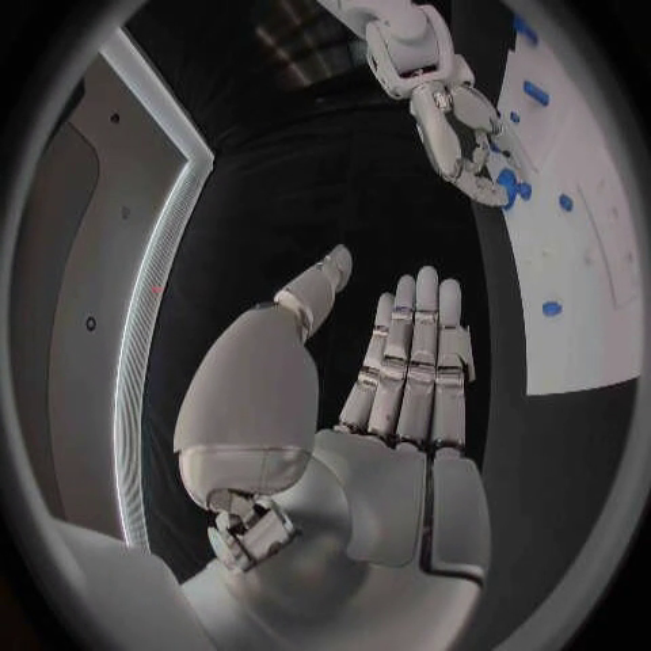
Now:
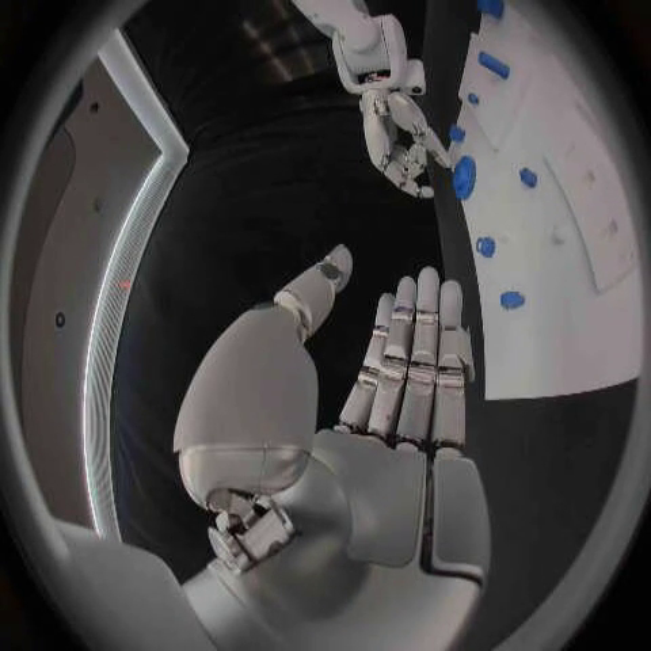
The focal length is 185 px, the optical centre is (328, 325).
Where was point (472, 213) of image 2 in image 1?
[514, 226]
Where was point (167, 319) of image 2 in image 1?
[198, 324]
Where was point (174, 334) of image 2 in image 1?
[205, 339]
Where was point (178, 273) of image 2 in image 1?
[208, 278]
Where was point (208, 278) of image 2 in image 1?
[239, 284]
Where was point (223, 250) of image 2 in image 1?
[254, 255]
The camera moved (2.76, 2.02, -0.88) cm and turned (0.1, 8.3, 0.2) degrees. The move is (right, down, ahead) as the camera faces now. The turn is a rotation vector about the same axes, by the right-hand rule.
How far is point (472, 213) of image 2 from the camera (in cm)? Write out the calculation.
In image 1: (514, 226)
Lens distortion: too large to triangulate
Estimated depth ≈ 20.4 cm
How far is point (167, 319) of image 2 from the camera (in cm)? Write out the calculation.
In image 1: (198, 324)
Lens distortion: too large to triangulate
Estimated depth ≈ 62.2 cm
